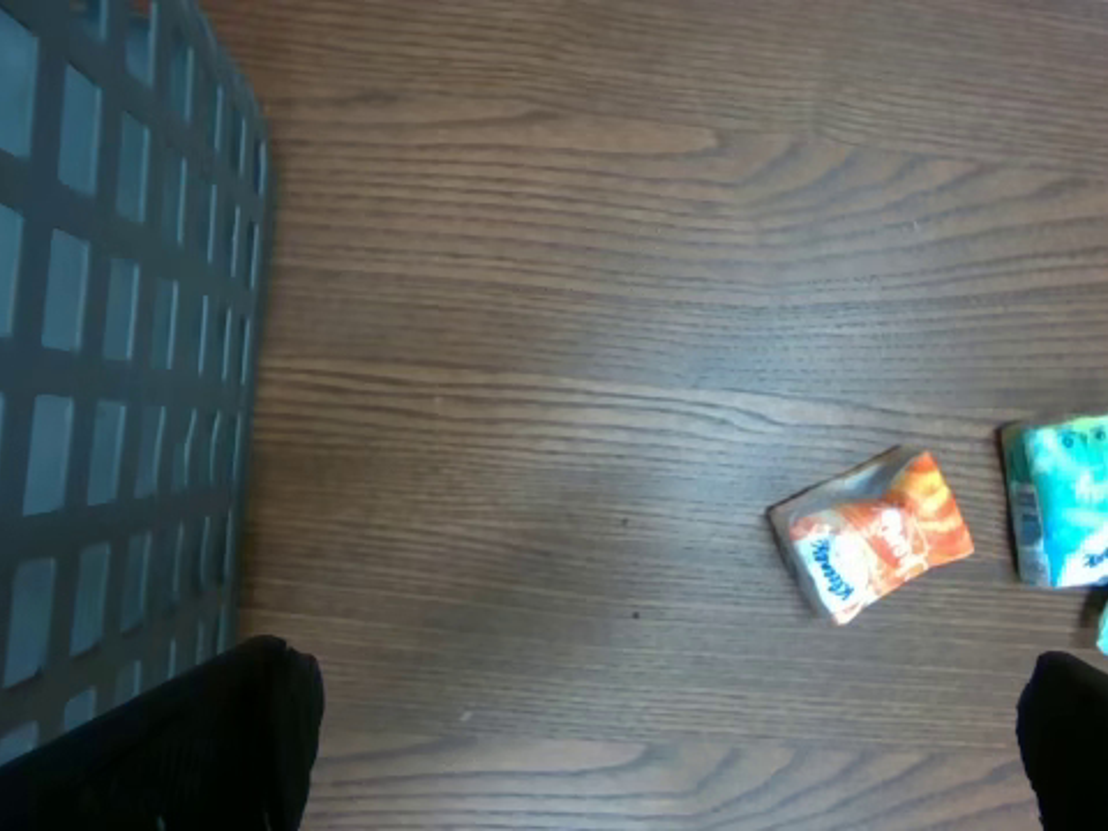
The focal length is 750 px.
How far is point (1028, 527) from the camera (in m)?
0.34
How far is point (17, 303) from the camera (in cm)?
14.9
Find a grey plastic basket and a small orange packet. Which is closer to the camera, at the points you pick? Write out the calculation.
Grey plastic basket: pixel (98, 185), depth ≈ 17.4 cm
Small orange packet: pixel (873, 527), depth ≈ 31.6 cm
Depths: 17.4 < 31.6
Closer: grey plastic basket
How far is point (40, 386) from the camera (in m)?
0.16
